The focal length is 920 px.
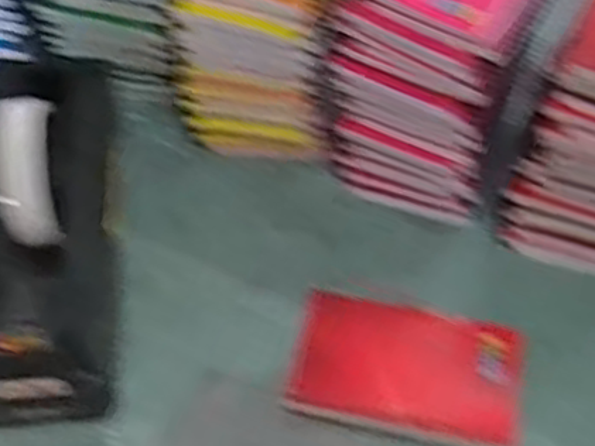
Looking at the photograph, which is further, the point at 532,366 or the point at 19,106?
the point at 532,366

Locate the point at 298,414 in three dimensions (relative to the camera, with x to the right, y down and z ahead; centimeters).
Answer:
(0.1, 10.8, 52.1)

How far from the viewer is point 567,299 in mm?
582

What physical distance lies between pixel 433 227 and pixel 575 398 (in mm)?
143

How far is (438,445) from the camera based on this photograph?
51.2 centimetres

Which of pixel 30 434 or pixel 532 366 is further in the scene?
pixel 532 366

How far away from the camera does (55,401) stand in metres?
0.497

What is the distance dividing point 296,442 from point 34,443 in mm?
142

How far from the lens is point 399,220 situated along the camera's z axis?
0.610m

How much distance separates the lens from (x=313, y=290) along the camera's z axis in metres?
0.572

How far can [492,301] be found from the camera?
58.2 cm

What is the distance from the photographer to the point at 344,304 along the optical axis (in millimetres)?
565

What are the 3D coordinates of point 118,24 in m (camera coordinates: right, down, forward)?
(-0.122, -0.135, 0.624)

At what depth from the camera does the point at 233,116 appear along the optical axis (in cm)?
63.0

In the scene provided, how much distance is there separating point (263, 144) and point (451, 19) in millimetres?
173

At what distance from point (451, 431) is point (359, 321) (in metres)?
0.086

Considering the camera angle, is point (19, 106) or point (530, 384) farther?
point (530, 384)

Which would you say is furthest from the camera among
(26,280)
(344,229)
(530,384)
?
(344,229)

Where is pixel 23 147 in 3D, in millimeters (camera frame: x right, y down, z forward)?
(-147, -41, 493)

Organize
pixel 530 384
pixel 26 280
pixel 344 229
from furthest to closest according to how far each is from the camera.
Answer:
1. pixel 344 229
2. pixel 530 384
3. pixel 26 280

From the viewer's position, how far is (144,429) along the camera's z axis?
51.1 centimetres

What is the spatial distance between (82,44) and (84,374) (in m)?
0.255

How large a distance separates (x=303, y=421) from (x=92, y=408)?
0.117m
